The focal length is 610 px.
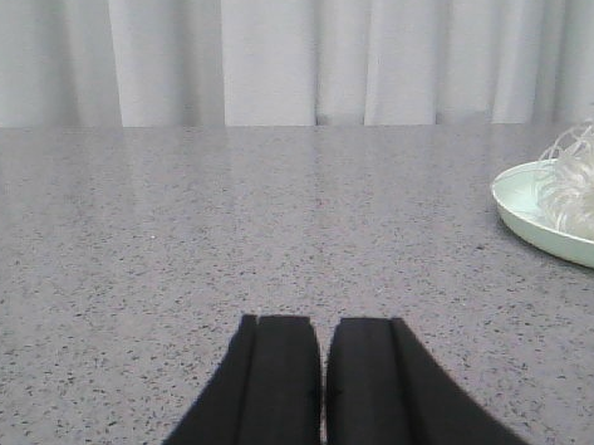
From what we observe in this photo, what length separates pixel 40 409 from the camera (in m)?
0.255

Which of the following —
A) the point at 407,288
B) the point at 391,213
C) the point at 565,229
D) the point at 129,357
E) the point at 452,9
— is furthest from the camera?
the point at 452,9

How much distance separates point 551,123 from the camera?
69.8 centimetres

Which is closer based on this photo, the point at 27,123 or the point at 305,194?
the point at 305,194

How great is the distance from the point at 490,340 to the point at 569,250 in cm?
9.8

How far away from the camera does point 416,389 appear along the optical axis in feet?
0.286

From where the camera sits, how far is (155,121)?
2.349ft

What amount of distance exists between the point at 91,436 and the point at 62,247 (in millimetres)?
198

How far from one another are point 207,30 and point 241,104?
8.8 centimetres

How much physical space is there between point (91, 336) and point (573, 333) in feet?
0.757

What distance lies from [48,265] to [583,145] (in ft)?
1.128

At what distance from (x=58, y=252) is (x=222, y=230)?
104 mm

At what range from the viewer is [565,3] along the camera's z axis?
0.678 m

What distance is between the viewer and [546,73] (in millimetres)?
702

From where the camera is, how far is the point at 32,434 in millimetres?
241

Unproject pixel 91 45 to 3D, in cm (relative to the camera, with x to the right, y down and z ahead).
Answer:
(-22.9, -19.7, 70.0)

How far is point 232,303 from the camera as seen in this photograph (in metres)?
0.329

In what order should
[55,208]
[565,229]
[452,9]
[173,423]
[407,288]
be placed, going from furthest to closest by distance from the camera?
[452,9] → [55,208] → [565,229] → [407,288] → [173,423]

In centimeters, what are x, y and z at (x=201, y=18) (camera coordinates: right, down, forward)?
(-10.5, -22.5, 68.6)

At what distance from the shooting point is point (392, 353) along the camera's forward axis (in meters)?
0.102

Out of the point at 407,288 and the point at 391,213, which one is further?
the point at 391,213

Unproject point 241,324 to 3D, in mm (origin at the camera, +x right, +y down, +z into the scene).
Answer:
(-10, 18, 110)

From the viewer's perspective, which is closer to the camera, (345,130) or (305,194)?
(305,194)
